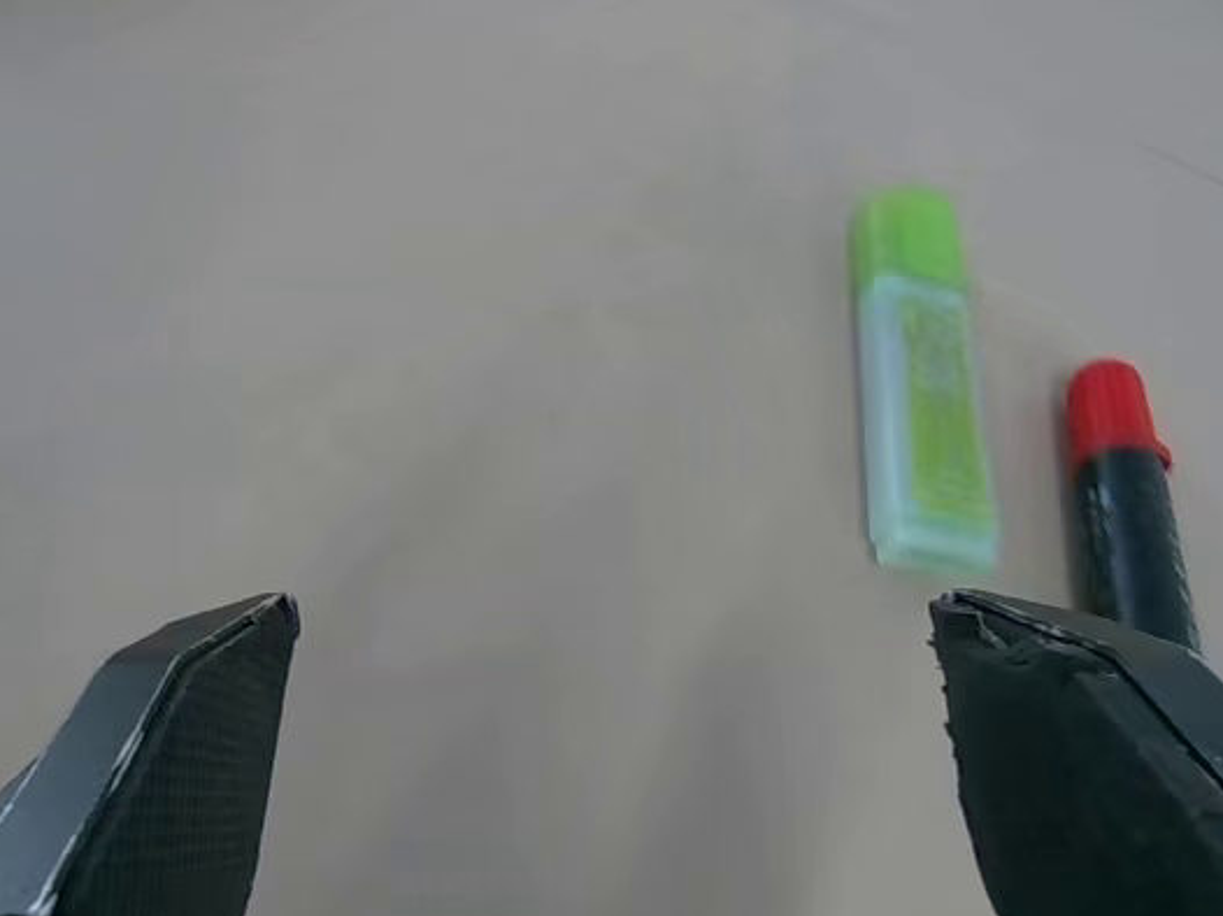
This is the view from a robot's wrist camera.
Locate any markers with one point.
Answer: (x=921, y=384)
